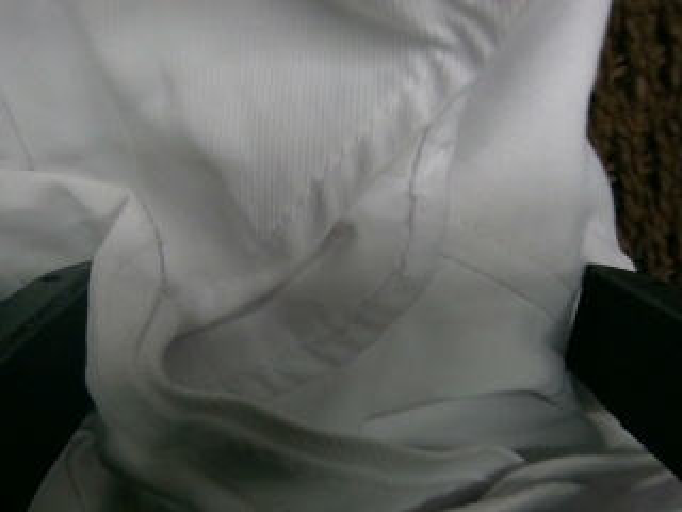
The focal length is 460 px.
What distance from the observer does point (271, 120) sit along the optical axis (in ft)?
0.287

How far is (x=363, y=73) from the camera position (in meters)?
0.089

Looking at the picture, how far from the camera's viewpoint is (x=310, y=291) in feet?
0.289

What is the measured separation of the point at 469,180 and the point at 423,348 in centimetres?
3.4

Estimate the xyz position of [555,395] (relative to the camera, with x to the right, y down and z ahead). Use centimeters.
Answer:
(4.2, 2.8, 9.6)

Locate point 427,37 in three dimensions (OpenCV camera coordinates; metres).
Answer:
(0.016, -0.040, 0.087)

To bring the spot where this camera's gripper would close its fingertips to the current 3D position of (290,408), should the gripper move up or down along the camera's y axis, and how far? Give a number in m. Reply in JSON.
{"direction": "down", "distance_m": 0.022}

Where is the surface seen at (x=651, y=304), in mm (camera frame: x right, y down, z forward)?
(50, 8, 79)

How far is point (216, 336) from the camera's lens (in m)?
0.088

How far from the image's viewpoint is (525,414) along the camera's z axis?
0.095 meters

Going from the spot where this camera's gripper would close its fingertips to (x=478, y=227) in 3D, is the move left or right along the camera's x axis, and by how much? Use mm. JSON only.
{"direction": "right", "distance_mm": 27}

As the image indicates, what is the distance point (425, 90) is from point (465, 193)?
0.021m

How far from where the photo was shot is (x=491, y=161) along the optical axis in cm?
9.1

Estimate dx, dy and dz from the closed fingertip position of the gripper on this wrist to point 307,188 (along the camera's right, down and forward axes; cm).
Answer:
(-0.5, -2.0, -2.5)

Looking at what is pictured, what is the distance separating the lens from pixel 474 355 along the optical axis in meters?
0.093

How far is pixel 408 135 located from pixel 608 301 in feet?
0.154

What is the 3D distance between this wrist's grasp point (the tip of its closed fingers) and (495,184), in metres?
0.043

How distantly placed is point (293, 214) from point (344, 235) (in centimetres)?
1.1

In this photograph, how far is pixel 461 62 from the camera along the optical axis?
8.8 cm

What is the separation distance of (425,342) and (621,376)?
1.32 inches

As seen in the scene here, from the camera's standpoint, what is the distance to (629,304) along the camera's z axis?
0.273 ft
